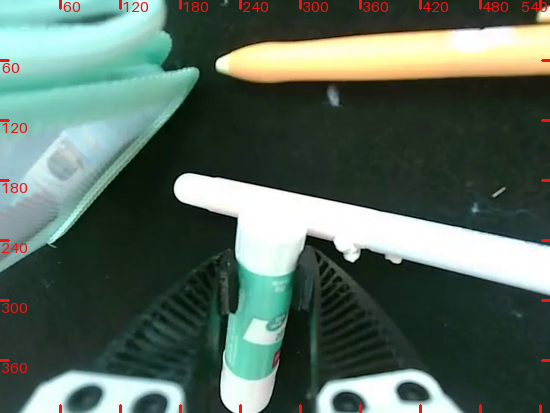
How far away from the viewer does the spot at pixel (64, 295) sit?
Roughly 23.2 cm from the viewpoint.

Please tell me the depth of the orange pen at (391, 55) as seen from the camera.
13.6 cm or so.

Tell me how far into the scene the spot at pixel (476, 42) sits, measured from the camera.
The spot at pixel (476, 42) sits about 12.5 cm away.

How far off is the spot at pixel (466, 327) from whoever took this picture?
Close to 15.1 cm.

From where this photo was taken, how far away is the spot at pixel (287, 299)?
Somewhere near 13.9 cm.

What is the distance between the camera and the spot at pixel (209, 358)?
Maybe 9.8 cm.

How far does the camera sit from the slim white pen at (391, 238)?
Around 13.9 cm.

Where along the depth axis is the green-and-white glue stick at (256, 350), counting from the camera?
14.4 cm, roughly.

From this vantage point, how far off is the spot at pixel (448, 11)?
Its depth is about 13.6 cm.

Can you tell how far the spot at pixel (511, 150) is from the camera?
Looks like 13.6 cm.

